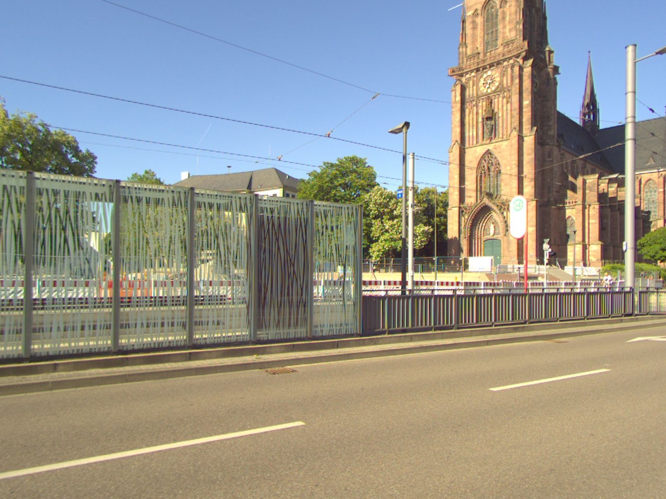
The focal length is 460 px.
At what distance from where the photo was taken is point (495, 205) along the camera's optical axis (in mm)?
70000

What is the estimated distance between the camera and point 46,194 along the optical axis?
21.4ft

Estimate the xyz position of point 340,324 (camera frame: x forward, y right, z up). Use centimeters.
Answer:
(969, 13, -151)

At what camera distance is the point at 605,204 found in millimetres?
76158

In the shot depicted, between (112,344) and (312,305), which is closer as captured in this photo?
(112,344)

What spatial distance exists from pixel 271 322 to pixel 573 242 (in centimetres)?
7306

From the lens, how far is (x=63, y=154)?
183 feet

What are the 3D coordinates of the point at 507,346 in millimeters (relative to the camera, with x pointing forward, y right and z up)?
(9992, 3646, -1980)

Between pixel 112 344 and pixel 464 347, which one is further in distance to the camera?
pixel 464 347

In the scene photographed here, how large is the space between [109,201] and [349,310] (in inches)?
195

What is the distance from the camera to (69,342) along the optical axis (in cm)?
684

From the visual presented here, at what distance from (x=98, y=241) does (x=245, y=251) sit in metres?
2.51

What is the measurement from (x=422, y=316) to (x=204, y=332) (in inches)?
194

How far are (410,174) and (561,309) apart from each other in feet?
41.9

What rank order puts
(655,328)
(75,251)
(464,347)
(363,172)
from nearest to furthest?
(75,251)
(464,347)
(655,328)
(363,172)

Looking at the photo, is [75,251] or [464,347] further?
[464,347]

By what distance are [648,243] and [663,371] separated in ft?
231

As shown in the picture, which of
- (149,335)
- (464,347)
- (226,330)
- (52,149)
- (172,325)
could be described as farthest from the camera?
(52,149)

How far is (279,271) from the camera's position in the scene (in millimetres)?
8857

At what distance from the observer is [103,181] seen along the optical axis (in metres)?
6.99

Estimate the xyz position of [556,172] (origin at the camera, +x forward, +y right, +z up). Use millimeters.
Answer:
(75713, 34744, 11542)

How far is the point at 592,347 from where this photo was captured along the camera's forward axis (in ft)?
33.0

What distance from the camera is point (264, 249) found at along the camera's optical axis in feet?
28.6
